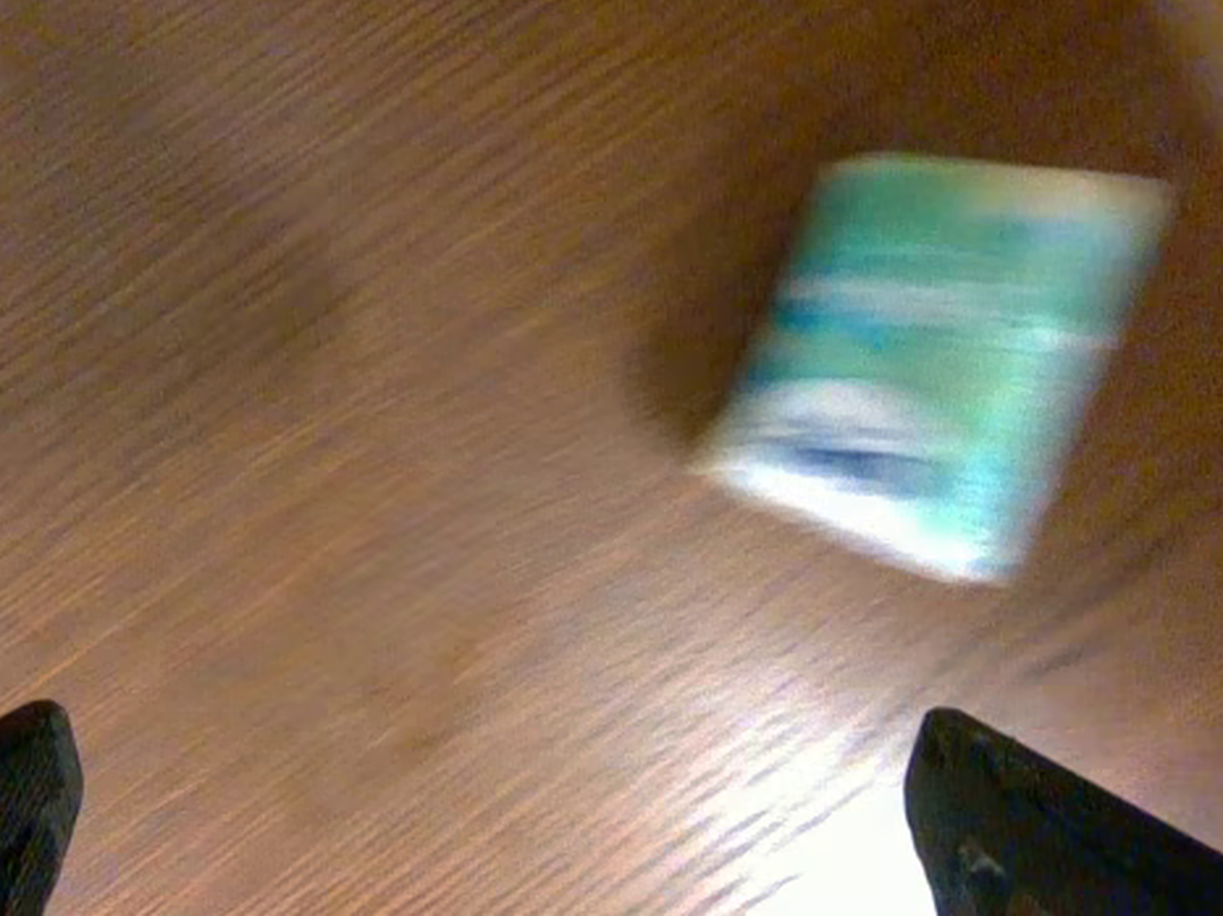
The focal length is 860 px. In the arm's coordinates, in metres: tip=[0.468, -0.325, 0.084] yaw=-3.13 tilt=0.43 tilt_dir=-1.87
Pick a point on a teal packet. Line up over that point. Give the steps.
Teal packet: at (946, 366)
Spot straight below the gripper: (430, 590)
Error right in the image ~ 0.099 m
Error up in the image ~ 0.048 m
Image right, in the arm's axes = (cos(yaw), sin(yaw)) = (cos(-3.13), sin(-3.13)) = (-1.000, -0.012)
Image up, in the arm's axes = (-sin(yaw), cos(yaw)) = (0.012, -1.000)
Move = error right * image right + error up * image up = 0.099 * (-1.000, -0.012) + 0.048 * (0.012, -1.000) = (-0.098, -0.049) m
New position = tip + move = (0.468, -0.325) + (-0.098, -0.049) = (0.370, -0.374) m
Distance to move = sqrt((-0.098)**2 + (-0.049)**2) = 0.110 m
Lined up before the move (within 0.02 m)? 0.110 >= 0.02, so no
